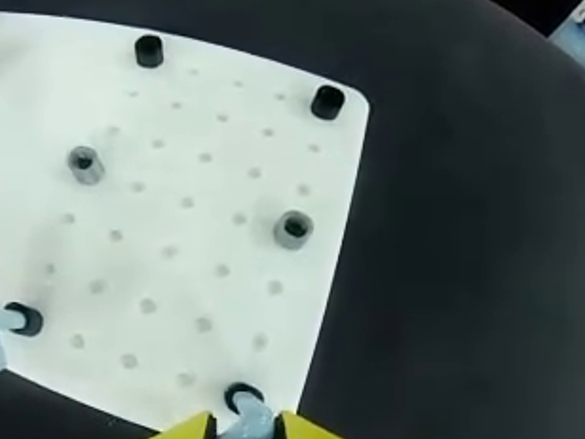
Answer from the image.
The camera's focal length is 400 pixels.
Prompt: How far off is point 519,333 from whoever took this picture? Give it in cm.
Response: 16.7

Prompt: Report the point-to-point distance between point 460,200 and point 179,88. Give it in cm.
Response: 13.8

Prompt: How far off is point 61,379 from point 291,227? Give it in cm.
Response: 9.9

